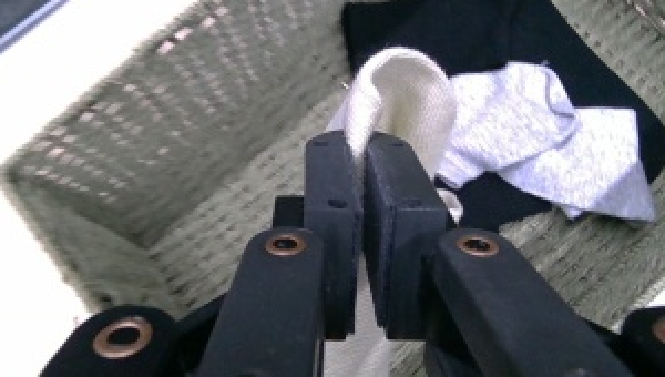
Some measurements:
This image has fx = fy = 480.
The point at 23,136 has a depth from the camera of 36.8 centimetres.
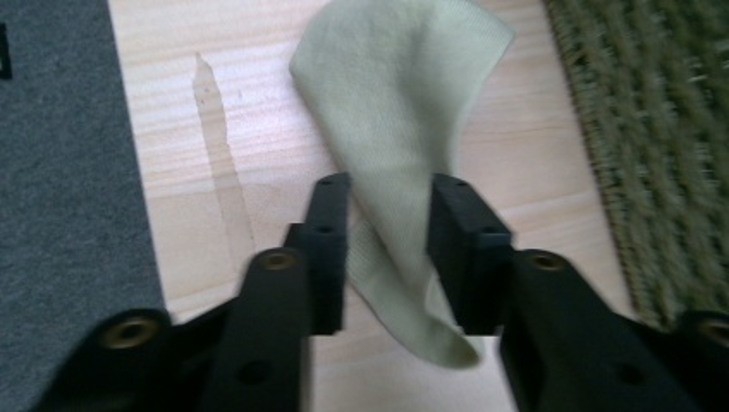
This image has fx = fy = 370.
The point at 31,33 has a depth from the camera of 77.0 centimetres.
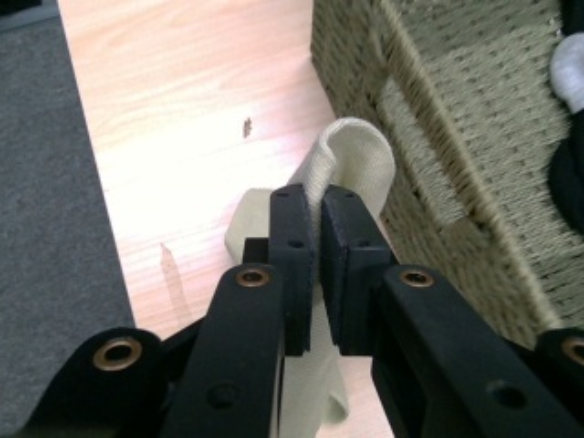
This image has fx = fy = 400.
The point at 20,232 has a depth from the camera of 91.1 centimetres.
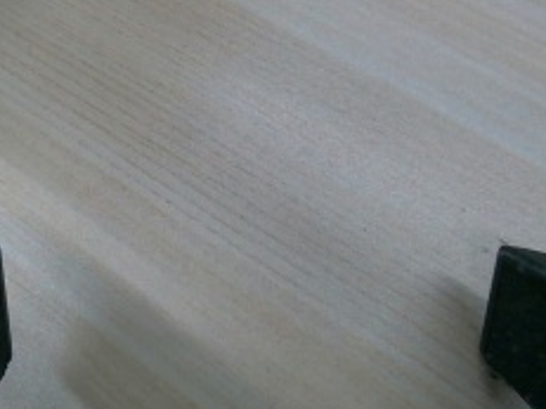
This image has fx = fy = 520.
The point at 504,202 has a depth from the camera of 12.0 centimetres.
